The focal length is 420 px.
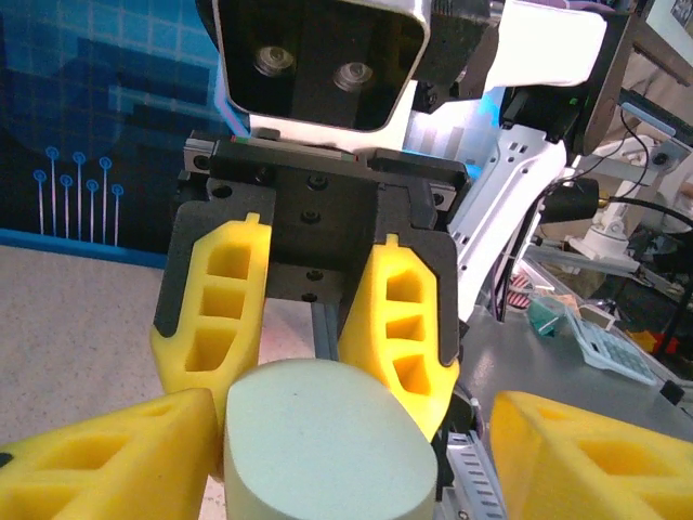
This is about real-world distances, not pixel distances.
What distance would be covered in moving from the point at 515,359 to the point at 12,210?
0.81 metres

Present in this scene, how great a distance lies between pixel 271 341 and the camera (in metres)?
0.54

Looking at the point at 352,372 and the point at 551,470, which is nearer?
the point at 551,470

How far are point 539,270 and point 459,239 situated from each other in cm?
76.2

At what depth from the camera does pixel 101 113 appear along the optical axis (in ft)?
1.97

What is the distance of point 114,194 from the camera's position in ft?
2.13

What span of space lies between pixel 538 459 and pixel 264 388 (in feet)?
0.18

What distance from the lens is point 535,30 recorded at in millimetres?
287

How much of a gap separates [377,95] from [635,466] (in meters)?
0.09

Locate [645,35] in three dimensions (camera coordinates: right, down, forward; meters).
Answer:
(0.354, -0.265, 0.493)

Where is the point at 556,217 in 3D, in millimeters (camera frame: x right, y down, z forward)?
(446, -90, 892)

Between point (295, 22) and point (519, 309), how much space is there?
78.9 centimetres

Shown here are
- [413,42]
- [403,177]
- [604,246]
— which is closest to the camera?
[413,42]

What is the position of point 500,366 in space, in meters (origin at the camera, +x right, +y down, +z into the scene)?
(0.226, 0.157, 0.616)

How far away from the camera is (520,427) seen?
0.253ft

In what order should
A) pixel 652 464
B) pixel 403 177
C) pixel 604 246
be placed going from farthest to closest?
pixel 604 246 → pixel 403 177 → pixel 652 464

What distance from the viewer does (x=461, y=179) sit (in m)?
0.15

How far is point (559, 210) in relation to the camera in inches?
34.20

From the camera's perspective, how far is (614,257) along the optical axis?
120.9 cm

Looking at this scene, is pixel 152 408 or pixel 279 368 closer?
pixel 152 408

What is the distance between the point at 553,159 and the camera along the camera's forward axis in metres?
0.40

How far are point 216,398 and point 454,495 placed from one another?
374mm

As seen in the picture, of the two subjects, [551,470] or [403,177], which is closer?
[551,470]
